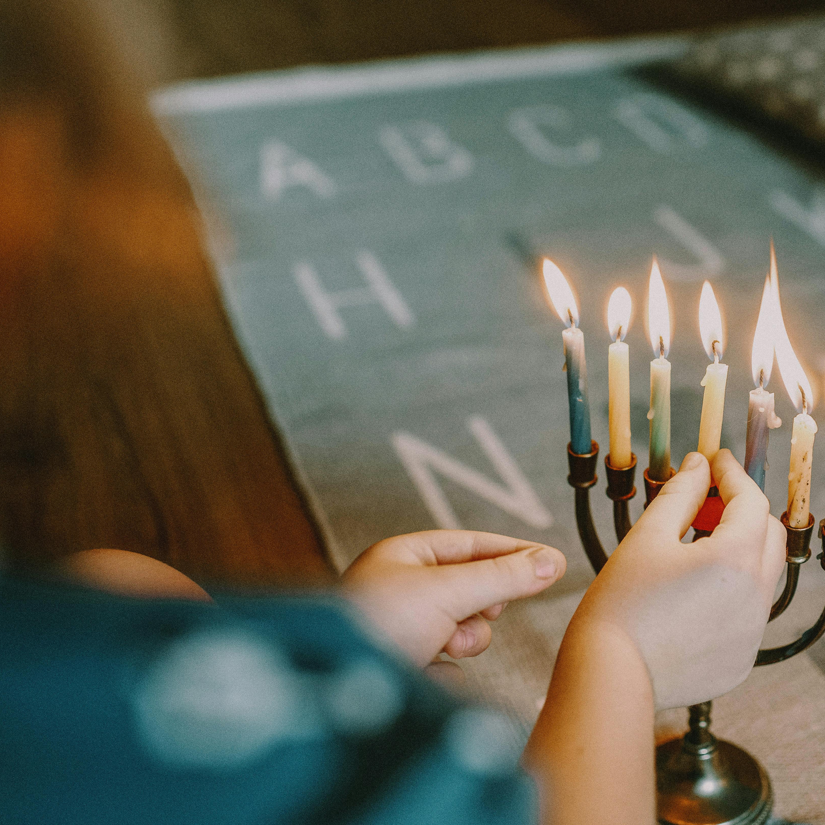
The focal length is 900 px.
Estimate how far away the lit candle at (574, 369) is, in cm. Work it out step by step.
Opposite edges: (555, 265), (588, 454)
True size ≈ 9.7 cm
Apparent size = sqrt((588 - 555)^2 + (454 - 265)^2) = 192 px
Distance from the camera = focal length * true size / apparent size = 900 * 9.7 / 192 = 45.5 cm
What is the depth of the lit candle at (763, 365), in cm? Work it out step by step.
Opposite edges: (772, 243), (757, 483)
True size ≈ 11.4 cm
Apparent size = sqrt((772 - 757)^2 + (483 - 243)^2) = 240 px
Distance from the camera = focal length * true size / apparent size = 900 * 11.4 / 240 = 42.8 cm
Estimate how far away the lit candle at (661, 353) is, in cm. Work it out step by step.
Opposite edges: (655, 258), (654, 481)
True size ≈ 11.1 cm
Apparent size = sqrt((655 - 654)^2 + (481 - 258)^2) = 223 px
Distance from the camera = focal length * true size / apparent size = 900 * 11.1 / 223 = 44.8 cm
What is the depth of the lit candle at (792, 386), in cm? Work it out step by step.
Opposite edges: (772, 247), (794, 527)
True size ≈ 12.9 cm
Apparent size = sqrt((794 - 772)^2 + (527 - 247)^2) = 281 px
Distance from the camera = focal length * true size / apparent size = 900 * 12.9 / 281 = 41.3 cm
